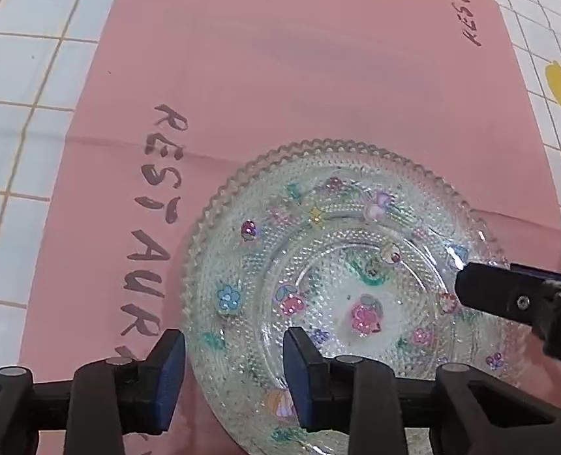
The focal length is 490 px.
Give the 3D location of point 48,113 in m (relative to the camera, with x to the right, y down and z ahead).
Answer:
(-0.111, -0.056, 0.213)

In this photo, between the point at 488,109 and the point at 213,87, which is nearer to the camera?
the point at 213,87

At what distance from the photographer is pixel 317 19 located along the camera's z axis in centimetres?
28.8

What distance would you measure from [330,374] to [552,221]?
24.1cm

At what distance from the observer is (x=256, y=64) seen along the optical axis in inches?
10.19

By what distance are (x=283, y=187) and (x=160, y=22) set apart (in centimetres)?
13.2

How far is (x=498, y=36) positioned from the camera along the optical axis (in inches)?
13.62

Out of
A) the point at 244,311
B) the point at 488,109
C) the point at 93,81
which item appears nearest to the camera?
the point at 244,311

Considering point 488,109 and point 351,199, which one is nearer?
point 351,199

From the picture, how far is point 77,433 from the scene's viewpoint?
7.0cm

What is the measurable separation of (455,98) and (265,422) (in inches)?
9.20

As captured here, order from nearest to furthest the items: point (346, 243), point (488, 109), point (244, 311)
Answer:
1. point (244, 311)
2. point (346, 243)
3. point (488, 109)

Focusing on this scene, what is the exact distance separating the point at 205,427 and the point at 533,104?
315 millimetres

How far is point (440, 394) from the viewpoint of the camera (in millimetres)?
92

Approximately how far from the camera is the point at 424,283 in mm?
205

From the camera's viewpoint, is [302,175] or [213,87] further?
[213,87]

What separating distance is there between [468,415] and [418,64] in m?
0.27

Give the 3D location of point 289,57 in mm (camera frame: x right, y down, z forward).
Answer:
(6, -97, 268)

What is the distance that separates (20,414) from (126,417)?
2.4 centimetres

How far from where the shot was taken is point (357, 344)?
0.19 m

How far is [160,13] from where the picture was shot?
0.26 meters

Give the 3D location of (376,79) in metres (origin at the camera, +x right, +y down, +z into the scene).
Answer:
(0.059, -0.089, 0.280)

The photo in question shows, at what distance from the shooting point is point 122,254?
0.20 metres
